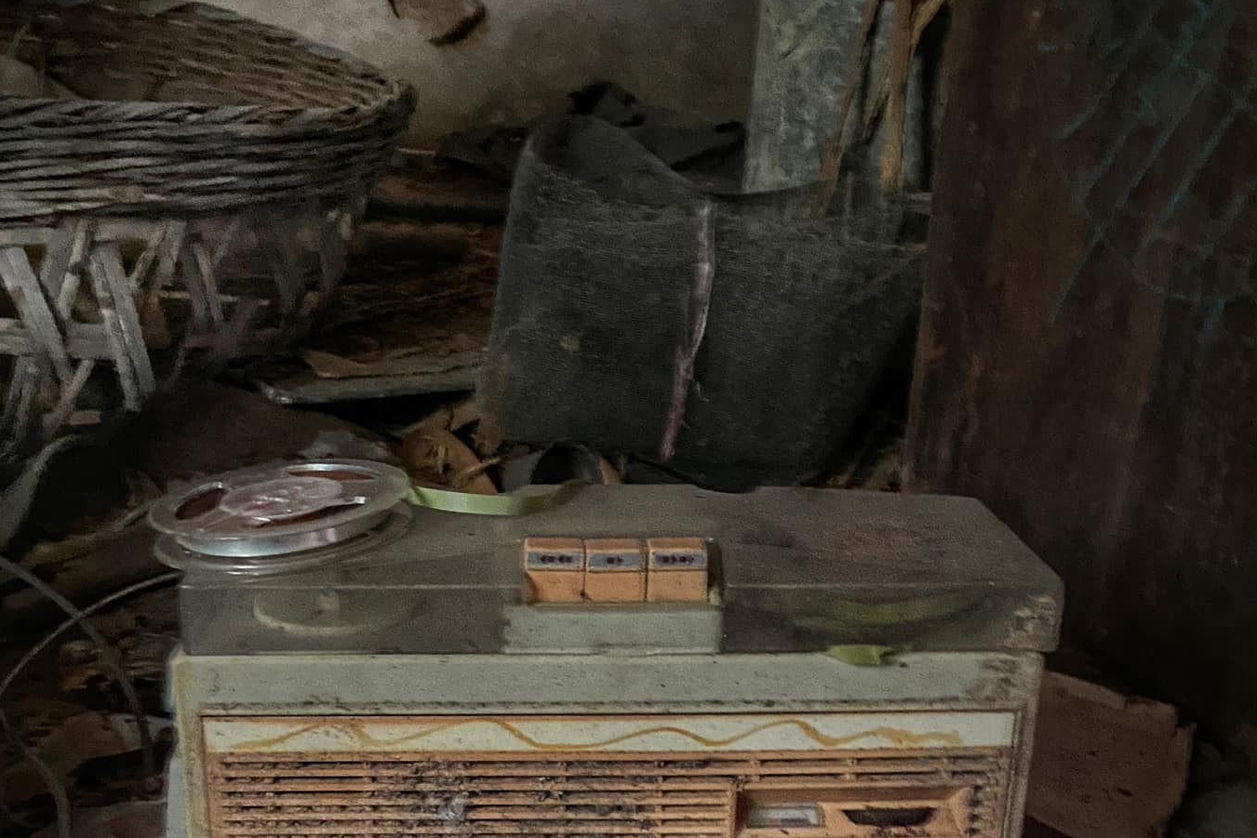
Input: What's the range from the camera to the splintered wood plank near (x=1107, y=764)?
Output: 80.4 cm
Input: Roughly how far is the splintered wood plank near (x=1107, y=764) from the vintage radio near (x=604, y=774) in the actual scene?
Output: 32.3 cm
